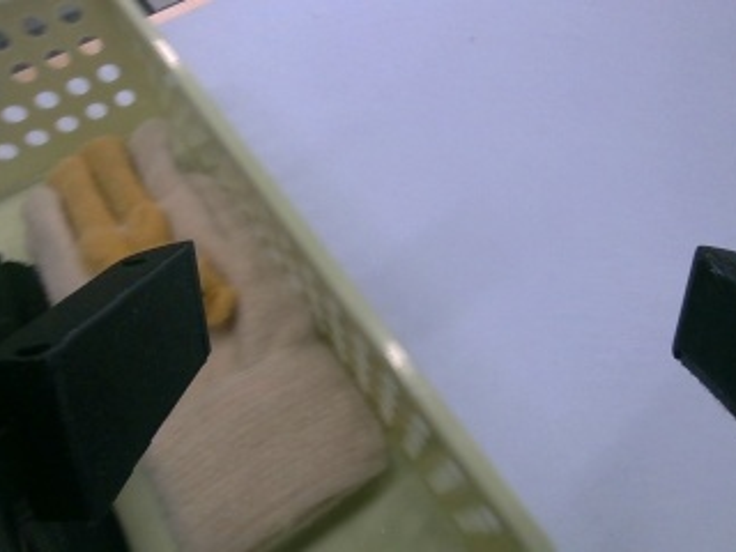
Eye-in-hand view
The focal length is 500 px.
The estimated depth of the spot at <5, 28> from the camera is 0.213 m.
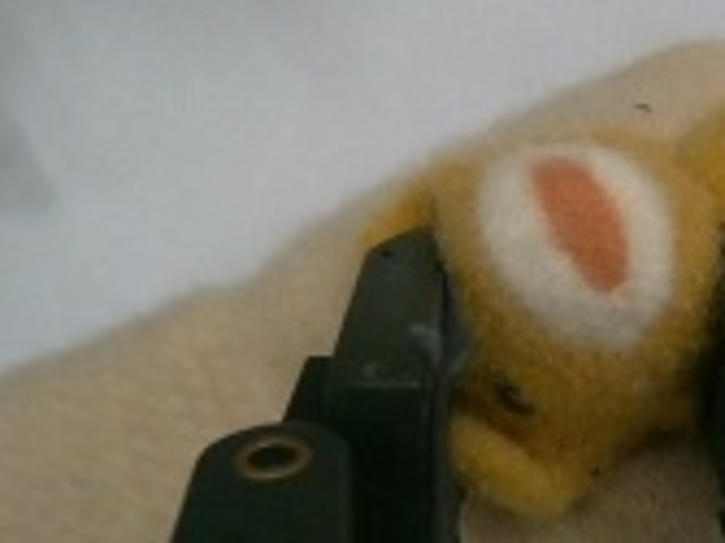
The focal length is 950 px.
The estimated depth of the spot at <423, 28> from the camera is 0.213 m.
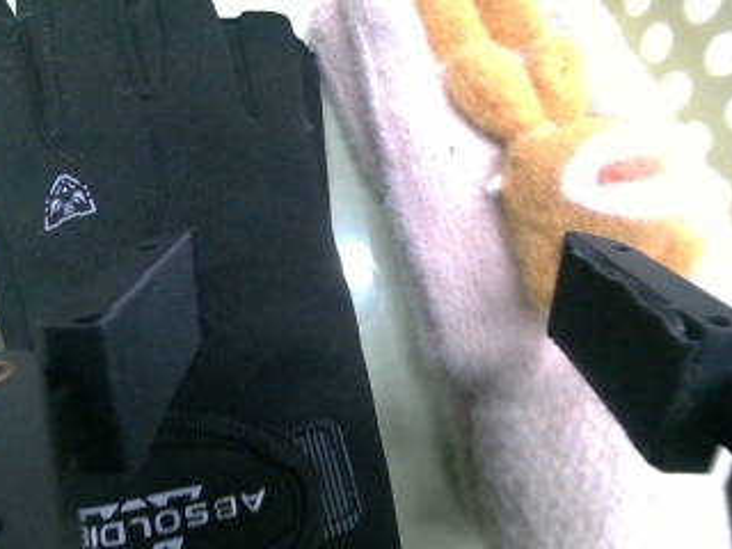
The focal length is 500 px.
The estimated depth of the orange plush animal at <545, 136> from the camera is 0.112 m.
